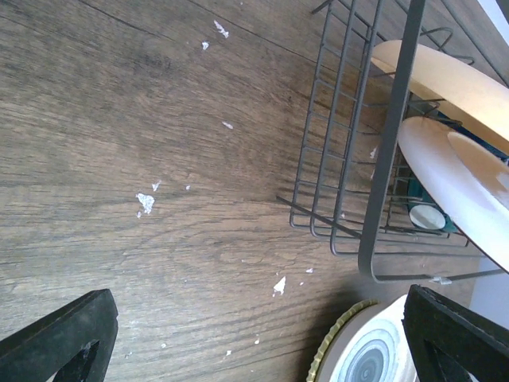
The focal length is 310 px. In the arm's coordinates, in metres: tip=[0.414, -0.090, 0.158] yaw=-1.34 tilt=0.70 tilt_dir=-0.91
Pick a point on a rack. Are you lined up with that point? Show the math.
Rack: pixel (351, 199)
Spot straight below the gripper: (126, 219)
Offset right in the image ≈ 0.251 m
Offset up in the image ≈ -0.018 m, ignoring height (the point only appears above the landing spot because of the viewpoint)
Image right, in the arm's axes = (cos(yaw), sin(yaw)) = (cos(-1.34), sin(-1.34)) = (0.229, -0.973)
Image up, in the arm's axes = (-sin(yaw), cos(yaw)) = (0.973, 0.229)
Move = offset right * image right + offset up * image up = 0.251 * (0.229, -0.973) + (-0.018) * (0.973, 0.229) = (0.040, -0.248) m
Target = tip + move = (0.414, -0.090) + (0.040, -0.248) = (0.454, -0.338) m
Length of the move = sqrt(0.040^2 + (-0.248)^2) = 0.251 m
Lined up (within 0.02 m)? 0.251 >= 0.02, so no
